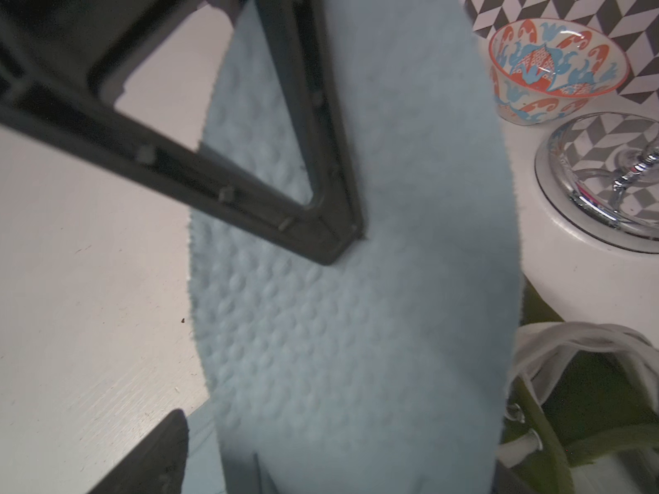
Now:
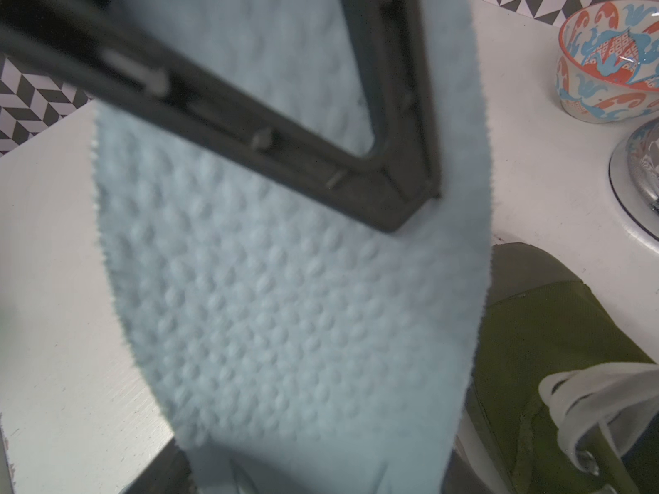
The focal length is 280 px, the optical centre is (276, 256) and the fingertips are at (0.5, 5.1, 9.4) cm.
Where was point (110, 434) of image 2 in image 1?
[68, 445]
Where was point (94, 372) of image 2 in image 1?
[48, 382]
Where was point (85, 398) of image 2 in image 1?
[37, 410]
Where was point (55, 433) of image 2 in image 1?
[3, 450]
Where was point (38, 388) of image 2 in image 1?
out of view
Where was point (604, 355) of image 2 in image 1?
[530, 321]
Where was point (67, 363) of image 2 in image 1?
[15, 375]
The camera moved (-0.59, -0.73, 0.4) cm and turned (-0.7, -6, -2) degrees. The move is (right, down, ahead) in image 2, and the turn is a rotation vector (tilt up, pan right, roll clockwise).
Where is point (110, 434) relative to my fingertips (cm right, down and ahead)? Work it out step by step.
Match in image 1: (68, 445)
Lens distortion: small
Without the rotation = (68, 445) rotated by (0.7, 6, 2) degrees = (106, 421)
Parallax in y = 421 - 434 = -13 px
Pixels from centre = 421 - 256 = 165 px
Depth = (focal length * move down - pixels from centre * move ahead) / parallax = (280 * (-0.73) - 165 * 0.4) / (-13) = (-204.4 - 66) / (-13) = -270.4 / (-13) = 20.8 cm
Right of the camera ≈ -12.4 cm
Down from the camera ≈ 12.4 cm
From the fingertips = (right, down, depth) - fingertips = (-12.4, 12.4, 20.8) - (0.5, 5.1, 9.4) = (-12.9, 7.3, 11.4) cm
Is that point where the fingertips would close? no
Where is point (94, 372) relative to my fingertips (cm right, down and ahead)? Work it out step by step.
Match in image 1: (48, 382)
Lens distortion: small
Without the rotation = (48, 382) rotated by (0.7, 6, 2) degrees = (90, 362)
Parallax in y = 362 - 372 = -10 px
Pixels from centre = 362 - 256 = 106 px
Depth = (focal length * move down - pixels from centre * move ahead) / parallax = (280 * (-0.73) - 106 * 0.4) / (-10) = (-204.4 - 42.4) / (-10) = -246.8 / (-10) = 24.7 cm
Right of the camera ≈ -16.2 cm
Down from the camera ≈ 9.6 cm
From the fingertips = (right, down, depth) - fingertips = (-16.2, 9.6, 24.7) - (0.5, 5.1, 9.4) = (-16.7, 4.5, 15.3) cm
Is that point where the fingertips would close? no
